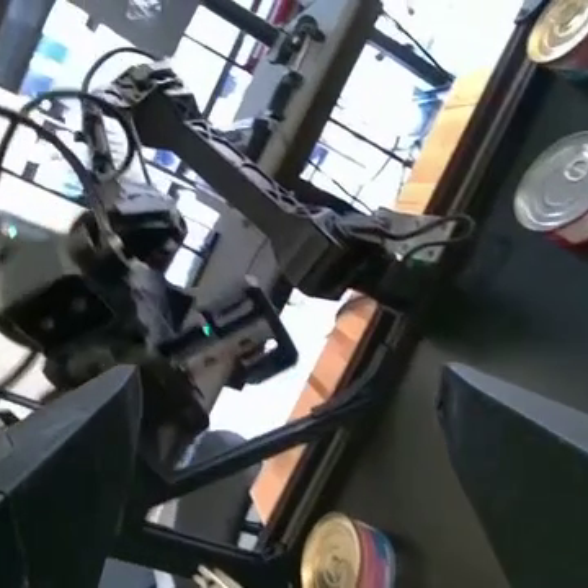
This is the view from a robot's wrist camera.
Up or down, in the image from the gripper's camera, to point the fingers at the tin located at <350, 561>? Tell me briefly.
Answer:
The answer is down.
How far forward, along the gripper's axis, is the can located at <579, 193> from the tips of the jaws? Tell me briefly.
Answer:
30.6 centimetres from the fingertips.
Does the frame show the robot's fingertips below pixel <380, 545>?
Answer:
No.
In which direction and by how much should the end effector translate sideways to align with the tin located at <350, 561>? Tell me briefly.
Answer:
Roughly 7.9 centimetres to the right.
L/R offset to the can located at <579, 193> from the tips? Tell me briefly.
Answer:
Looks like 24.4 centimetres to the right.
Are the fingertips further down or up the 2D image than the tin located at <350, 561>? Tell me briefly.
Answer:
The fingertips are further up in the 2D image.
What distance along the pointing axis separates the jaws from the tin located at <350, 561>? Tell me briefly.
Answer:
24.2 centimetres ahead.
